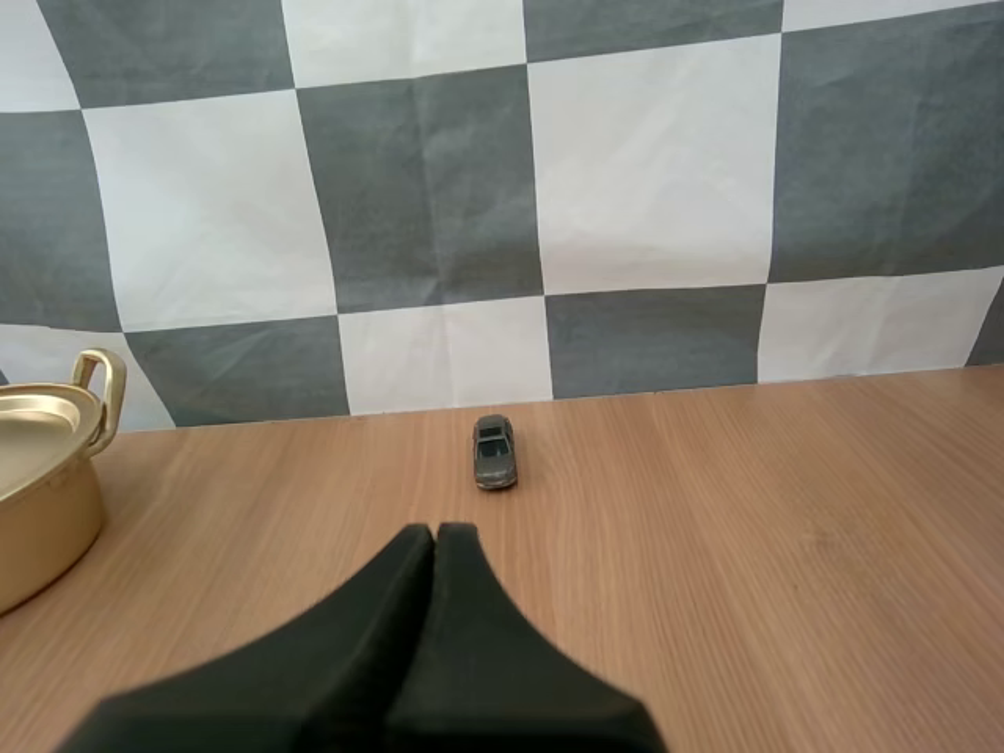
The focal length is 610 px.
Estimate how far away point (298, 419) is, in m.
0.468
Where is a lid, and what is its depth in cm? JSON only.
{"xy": [47, 419], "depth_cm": 37.0}
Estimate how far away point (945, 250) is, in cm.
40.7
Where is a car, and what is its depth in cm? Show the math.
Position in the image: (493, 430)
Edges: (474, 453), (513, 450)
Apparent size = √((513 - 474)² + (453 - 450)²) = 39 px
True size ≈ 2.4 cm
Depth = focal length × true size / apparent size = 610 × 2.4 / 39 = 37.5 cm
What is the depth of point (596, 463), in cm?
38.9
